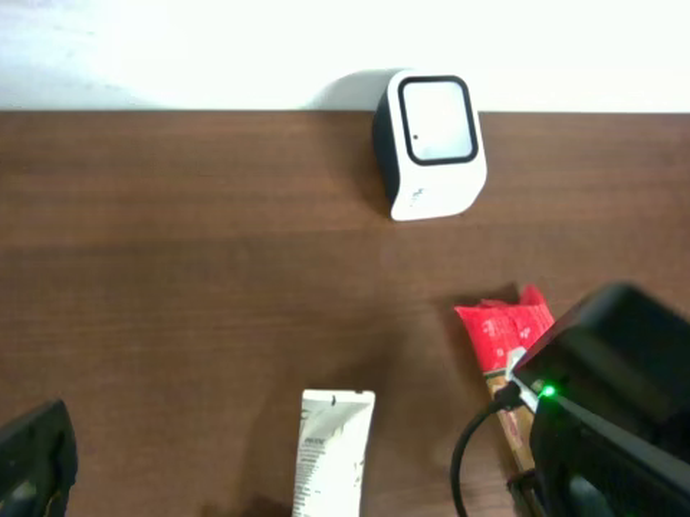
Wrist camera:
Operator: Along the direction of approach, how far does the white barcode scanner lie ahead of the tips?
a) 18.5 cm b) 37.5 cm
Robot: b
Operator: Verify: TCP axis passes within 5 cm of the white barcode scanner.
a) Yes b) No
Robot: b
